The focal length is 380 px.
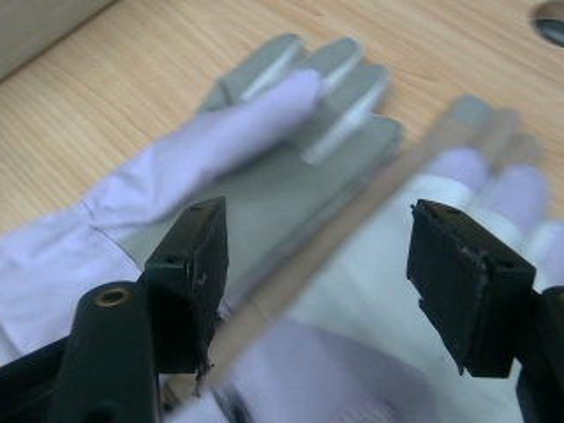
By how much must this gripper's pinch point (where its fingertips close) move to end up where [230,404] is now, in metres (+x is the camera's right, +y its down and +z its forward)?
(-0.028, 0.065, 0.029)

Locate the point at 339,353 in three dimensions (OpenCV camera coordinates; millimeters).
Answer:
(22, 54, 146)

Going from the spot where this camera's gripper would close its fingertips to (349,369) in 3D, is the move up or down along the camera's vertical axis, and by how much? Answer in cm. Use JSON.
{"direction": "down", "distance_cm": 5.3}

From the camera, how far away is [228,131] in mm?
182

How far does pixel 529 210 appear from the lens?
0.562 feet

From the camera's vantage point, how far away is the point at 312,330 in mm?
151

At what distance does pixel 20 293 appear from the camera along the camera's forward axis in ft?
0.547

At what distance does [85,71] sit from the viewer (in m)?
0.272

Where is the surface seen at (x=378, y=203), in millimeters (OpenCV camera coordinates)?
(55, -5, 219)

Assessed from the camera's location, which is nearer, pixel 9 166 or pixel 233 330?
pixel 233 330

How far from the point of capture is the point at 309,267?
0.674 feet

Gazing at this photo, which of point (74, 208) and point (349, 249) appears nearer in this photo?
point (349, 249)

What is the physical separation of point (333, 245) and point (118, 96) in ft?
0.588

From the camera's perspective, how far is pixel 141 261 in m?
0.176

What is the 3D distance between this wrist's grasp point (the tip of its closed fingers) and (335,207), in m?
0.102

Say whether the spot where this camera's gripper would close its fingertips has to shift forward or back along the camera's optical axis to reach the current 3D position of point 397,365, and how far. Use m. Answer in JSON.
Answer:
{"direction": "forward", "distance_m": 0.031}

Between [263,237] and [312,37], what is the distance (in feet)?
0.539

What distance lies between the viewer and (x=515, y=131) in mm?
231

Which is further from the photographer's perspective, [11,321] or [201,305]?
[11,321]

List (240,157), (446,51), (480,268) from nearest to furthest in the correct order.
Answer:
1. (480,268)
2. (240,157)
3. (446,51)

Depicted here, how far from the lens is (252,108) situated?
18.3 cm

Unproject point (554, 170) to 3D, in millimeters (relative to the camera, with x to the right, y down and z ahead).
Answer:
(160, -24, 224)

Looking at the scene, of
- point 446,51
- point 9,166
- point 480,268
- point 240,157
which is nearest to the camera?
point 480,268

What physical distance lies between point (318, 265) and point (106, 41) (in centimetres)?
23.0

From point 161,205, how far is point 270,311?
7.6 centimetres

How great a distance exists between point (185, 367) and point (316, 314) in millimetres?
84

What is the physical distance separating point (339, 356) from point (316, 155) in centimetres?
10.8
